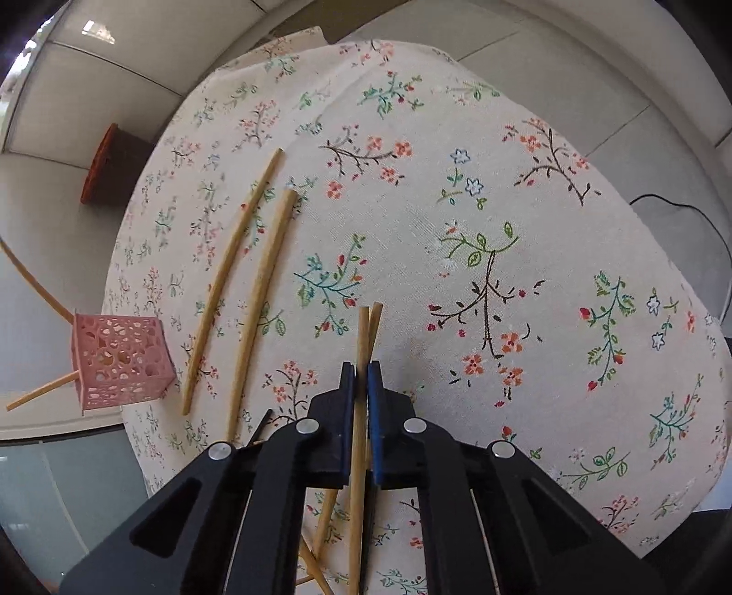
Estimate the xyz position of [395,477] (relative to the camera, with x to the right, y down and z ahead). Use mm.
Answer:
(9, 46, 64)

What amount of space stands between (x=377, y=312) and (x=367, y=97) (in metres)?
0.14

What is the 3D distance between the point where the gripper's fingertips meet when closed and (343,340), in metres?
0.03

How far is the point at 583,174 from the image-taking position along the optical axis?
3.81 inches

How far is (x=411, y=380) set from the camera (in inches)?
5.22

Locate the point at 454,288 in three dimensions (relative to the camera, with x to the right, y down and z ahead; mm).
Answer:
(43, -7, 125)

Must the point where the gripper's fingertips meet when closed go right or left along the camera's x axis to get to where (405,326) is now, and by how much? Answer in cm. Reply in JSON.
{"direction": "right", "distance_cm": 2.0}

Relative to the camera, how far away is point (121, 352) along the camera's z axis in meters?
0.18

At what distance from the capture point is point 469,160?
122mm

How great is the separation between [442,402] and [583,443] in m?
0.08

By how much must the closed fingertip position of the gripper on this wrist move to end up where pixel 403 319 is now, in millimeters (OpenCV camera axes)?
(19, -28, 6)

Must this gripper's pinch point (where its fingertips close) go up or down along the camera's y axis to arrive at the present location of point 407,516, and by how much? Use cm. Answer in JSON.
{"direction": "down", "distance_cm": 8.8}

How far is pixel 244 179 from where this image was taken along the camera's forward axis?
0.19 m

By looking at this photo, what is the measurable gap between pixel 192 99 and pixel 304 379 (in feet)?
1.10

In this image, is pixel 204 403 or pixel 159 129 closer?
pixel 204 403

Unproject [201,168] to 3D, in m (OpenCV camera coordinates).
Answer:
(-0.150, -0.126, 0.212)

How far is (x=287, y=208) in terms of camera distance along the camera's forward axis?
161 millimetres

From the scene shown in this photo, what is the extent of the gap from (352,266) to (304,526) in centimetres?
18.9

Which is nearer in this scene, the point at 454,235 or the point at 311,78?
the point at 454,235

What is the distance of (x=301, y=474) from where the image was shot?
0.06 m

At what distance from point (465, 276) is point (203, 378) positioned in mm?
207

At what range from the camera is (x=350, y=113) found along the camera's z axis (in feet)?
0.50

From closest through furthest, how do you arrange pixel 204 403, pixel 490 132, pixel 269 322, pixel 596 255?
pixel 596 255, pixel 490 132, pixel 269 322, pixel 204 403

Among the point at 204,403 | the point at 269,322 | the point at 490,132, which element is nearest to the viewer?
the point at 490,132

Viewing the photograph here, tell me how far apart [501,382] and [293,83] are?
0.842ft

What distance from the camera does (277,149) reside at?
0.574 ft

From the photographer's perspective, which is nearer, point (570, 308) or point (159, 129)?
point (570, 308)
